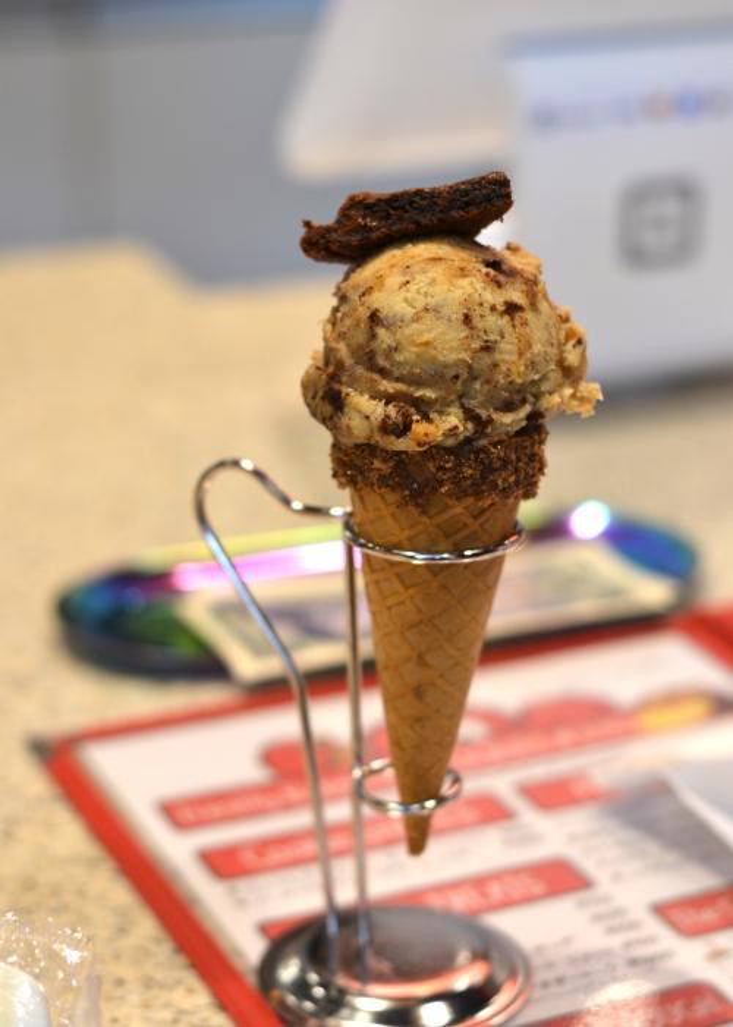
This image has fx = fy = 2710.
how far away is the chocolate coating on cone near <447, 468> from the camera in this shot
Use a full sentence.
The chocolate coating on cone near <447, 468> has a depth from the camera of 29.4in.
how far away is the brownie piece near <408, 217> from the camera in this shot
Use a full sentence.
The brownie piece near <408, 217> has a depth from the camera of 29.4in.
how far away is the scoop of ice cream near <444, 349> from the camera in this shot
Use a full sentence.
The scoop of ice cream near <444, 349> has a depth from the camera of 28.9in.
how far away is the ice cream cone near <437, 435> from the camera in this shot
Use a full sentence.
The ice cream cone near <437, 435> has a depth from the camera of 28.9in.
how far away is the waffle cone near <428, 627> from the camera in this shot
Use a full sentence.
The waffle cone near <428, 627> has a depth from the camera of 30.9in.
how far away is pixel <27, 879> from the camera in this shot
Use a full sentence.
Pixel <27, 879> has a depth from the camera of 35.2in.
